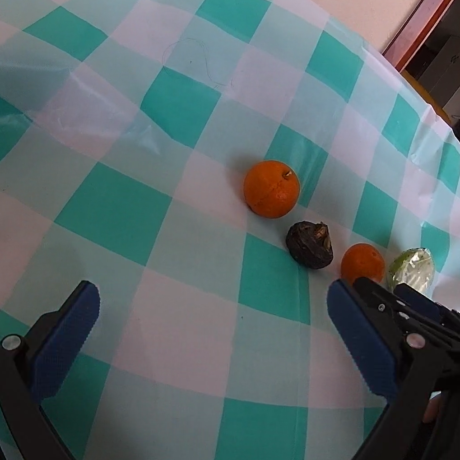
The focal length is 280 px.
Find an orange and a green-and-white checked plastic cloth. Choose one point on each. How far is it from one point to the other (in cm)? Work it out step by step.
Orange: at (271, 186), depth ≈ 19.8 cm
Green-and-white checked plastic cloth: at (68, 95), depth ≈ 15.9 cm
Offset in the image plane ≈ 15.3 cm
Depth offset = 19.8 − 15.9 = 3.9 cm
Total distance = √(offset in the image plane² + depth offset²) = √(15.3² + 3.9²) = 15.8 cm
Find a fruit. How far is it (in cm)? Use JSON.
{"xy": [306, 239], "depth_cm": 19.6}
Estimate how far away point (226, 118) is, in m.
0.228
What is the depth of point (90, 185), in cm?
16.1
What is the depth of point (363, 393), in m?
0.145
